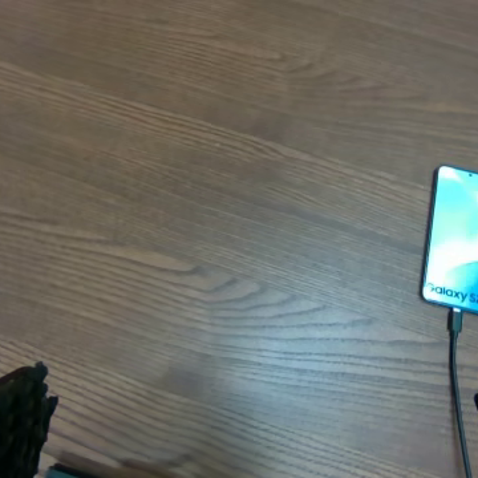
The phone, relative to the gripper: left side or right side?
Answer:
Right.
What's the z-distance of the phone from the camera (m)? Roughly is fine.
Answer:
Around 0.46 m.
